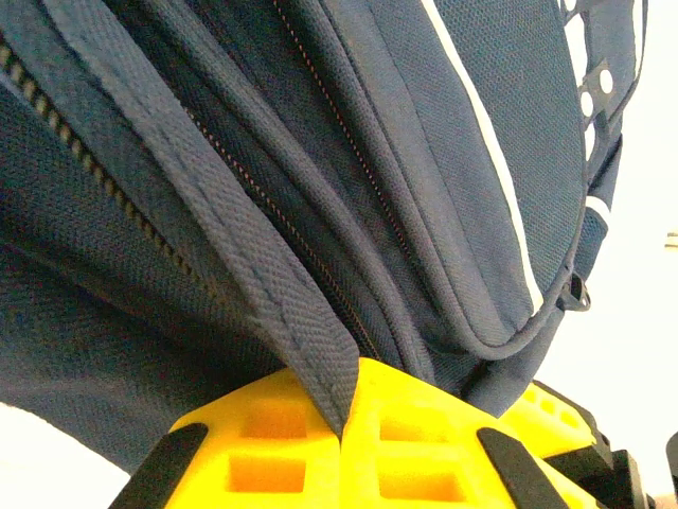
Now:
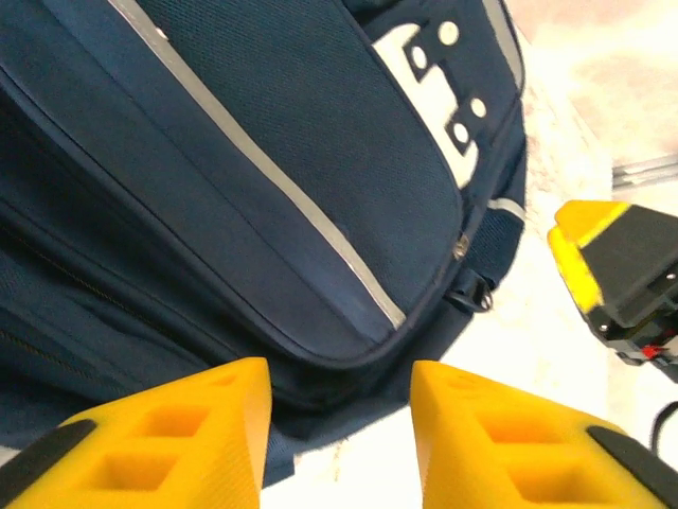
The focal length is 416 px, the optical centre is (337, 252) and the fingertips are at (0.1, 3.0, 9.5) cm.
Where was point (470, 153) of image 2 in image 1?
[587, 134]
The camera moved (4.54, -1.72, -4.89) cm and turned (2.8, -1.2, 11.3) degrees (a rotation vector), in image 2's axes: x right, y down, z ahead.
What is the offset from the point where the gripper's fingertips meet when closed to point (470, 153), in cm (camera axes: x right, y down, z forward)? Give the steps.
Same point in image 1: (587, 134)
Lens distortion: small
Corrected for the turn = (587, 134) rotated by (-2.8, 1.2, -11.3) degrees = (569, 107)
Disparity in x = 569 - 470 = 99 px
Pixels from centre = 569 - 337 = 232 px
Depth = (focal length × move right - pixels from centre × move ahead) / disparity = (416 × 4.54 - 232 × (-4.89)) / 99 = (1888.64 - (-1134.48)) / 99 = 3023.12 / 99 = 30.5 cm
Right of the camera = (x - centre x) × depth / focal length = (470 - 337) × 30.5 / 416 = 9.8 cm
Down from the camera = (y - centre y) × depth / focal length = (153 - 252) × 30.5 / 416 = -7.3 cm
Offset = (right, down, depth) - fingertips = (9.8, -7.3, 30.5) - (0.1, 3.0, 9.5) = (9.7, -10.3, 21.0) cm
Between the fingers? no
